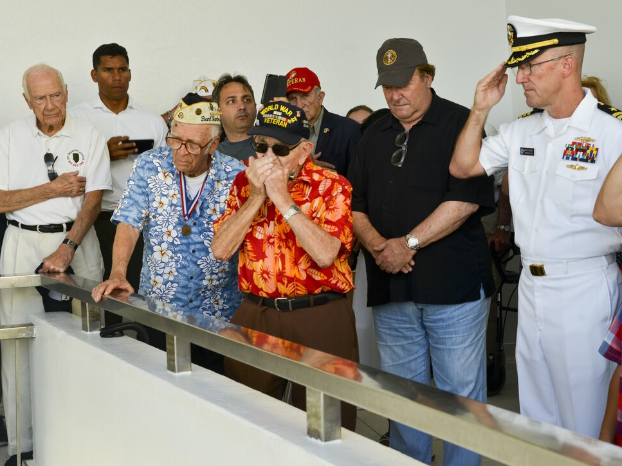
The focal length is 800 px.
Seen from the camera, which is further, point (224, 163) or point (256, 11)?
point (256, 11)

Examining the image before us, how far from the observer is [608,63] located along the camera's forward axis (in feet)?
14.2

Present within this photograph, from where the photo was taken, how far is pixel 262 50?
5.33 m

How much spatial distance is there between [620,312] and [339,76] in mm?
3724

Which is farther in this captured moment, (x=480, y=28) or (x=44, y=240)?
(x=480, y=28)

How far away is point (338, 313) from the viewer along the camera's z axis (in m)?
2.43

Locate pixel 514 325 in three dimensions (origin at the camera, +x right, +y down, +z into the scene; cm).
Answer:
(146, 66, 571)

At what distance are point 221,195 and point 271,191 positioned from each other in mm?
665

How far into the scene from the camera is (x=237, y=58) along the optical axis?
5281mm

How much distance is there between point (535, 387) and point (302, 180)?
3.18ft

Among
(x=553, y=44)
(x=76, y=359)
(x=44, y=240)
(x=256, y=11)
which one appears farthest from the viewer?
(x=256, y=11)

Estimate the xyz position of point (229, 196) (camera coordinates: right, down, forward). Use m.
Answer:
(-0.26, -0.12, 2.58)

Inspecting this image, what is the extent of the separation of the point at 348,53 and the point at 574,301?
11.7 feet

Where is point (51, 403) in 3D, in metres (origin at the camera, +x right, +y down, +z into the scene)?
(-0.96, 0.64, 2.98)

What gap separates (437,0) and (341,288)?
3797 millimetres

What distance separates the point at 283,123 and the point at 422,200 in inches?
29.6

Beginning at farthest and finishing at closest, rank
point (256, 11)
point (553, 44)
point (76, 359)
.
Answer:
point (256, 11), point (76, 359), point (553, 44)

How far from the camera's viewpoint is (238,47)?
5.27 metres

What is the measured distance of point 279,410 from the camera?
179 cm

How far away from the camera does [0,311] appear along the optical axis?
3.37 m

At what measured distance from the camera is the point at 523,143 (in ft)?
8.20

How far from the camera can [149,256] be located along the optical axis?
2874mm
